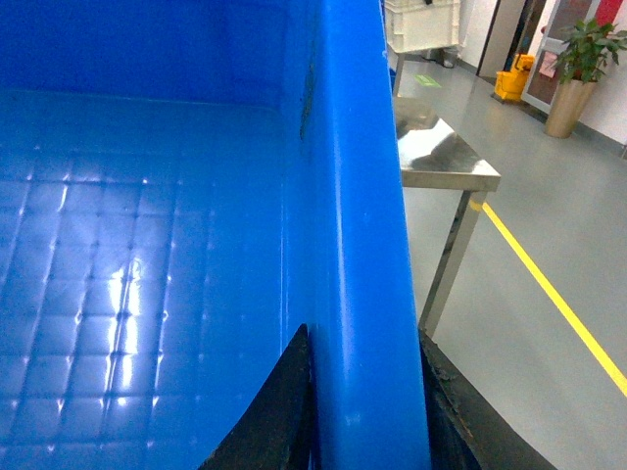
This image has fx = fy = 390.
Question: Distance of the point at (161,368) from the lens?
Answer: 0.209 m.

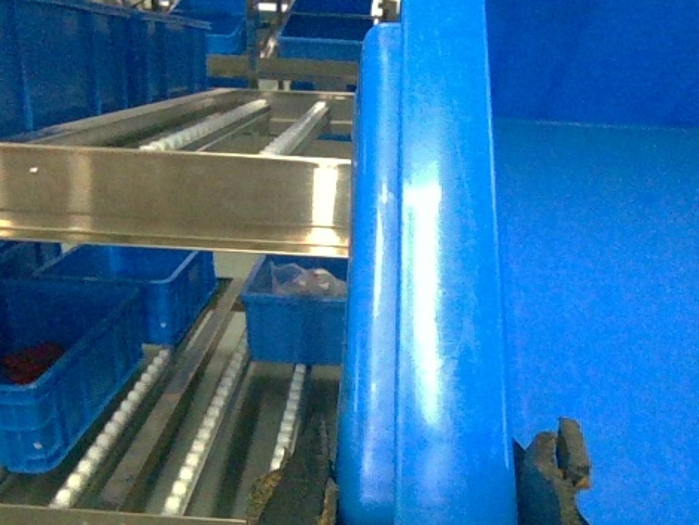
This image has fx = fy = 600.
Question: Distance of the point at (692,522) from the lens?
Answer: 0.222 m.

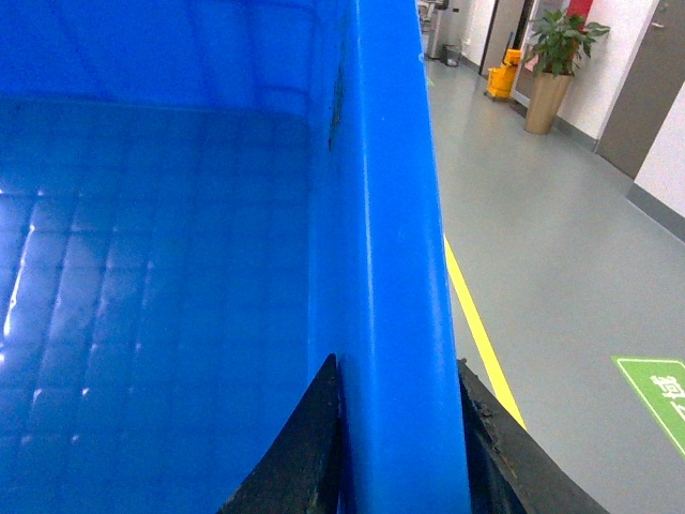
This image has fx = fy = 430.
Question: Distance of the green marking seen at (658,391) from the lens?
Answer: 1.413 m.

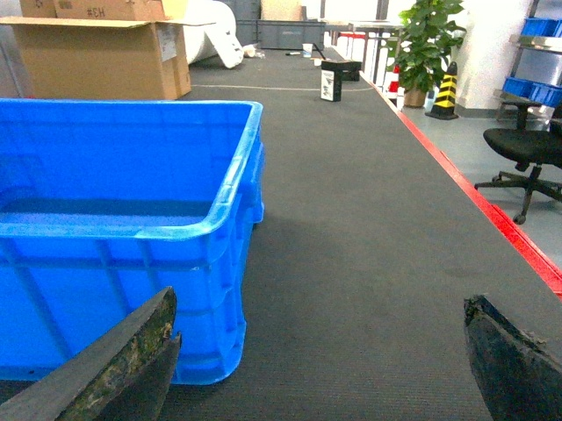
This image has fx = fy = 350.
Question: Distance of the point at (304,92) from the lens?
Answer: 1.382 m.

